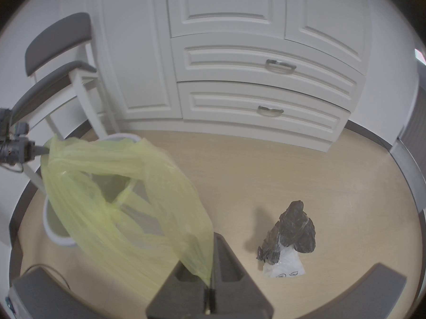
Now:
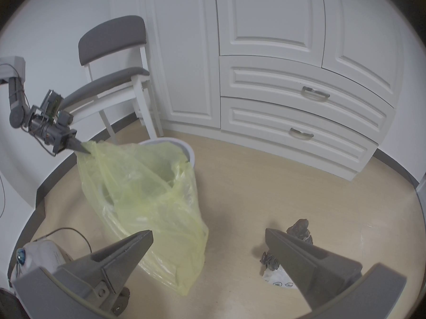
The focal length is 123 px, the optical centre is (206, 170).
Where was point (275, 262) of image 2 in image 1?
[273, 255]
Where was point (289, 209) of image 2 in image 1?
[272, 191]
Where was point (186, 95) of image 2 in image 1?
[140, 87]
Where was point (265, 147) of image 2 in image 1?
[233, 130]
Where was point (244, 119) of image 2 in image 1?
[206, 103]
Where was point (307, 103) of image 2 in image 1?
[273, 76]
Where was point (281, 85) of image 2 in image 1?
[242, 61]
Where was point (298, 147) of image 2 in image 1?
[268, 125]
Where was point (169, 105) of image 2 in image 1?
[123, 103]
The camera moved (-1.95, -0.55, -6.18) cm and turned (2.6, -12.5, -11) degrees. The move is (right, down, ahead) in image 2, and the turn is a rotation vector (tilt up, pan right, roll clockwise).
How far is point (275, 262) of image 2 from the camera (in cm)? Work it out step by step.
Same point in image 1: (273, 255)
Lens distortion: too large to triangulate
Depth by eye ≈ 22.3 cm
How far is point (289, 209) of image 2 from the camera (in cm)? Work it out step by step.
Same point in image 1: (272, 191)
Lens distortion: too large to triangulate
Depth by eye ≈ 39.0 cm
